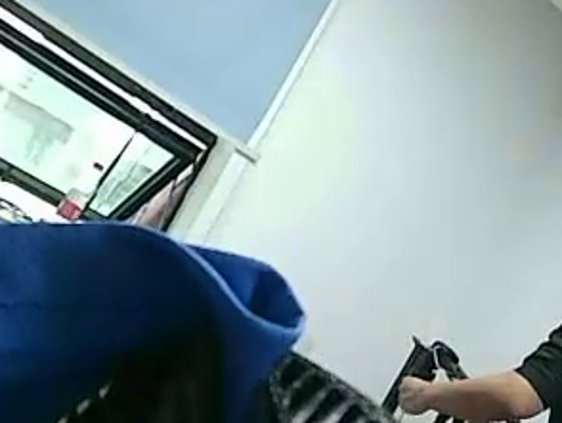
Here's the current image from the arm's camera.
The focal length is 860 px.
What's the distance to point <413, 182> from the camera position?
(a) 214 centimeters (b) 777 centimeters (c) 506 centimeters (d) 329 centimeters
(d)
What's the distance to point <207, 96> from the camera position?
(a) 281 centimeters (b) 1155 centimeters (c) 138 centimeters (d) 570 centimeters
(a)
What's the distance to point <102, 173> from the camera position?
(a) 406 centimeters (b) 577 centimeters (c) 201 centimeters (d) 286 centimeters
(d)
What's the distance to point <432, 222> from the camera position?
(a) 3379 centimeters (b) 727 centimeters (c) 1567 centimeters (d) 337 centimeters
(d)
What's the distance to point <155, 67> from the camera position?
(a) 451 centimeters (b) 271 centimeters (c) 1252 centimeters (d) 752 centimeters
(b)
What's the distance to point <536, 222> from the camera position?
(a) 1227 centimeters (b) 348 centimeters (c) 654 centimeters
(b)
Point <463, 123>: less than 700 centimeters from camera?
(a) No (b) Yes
(b)
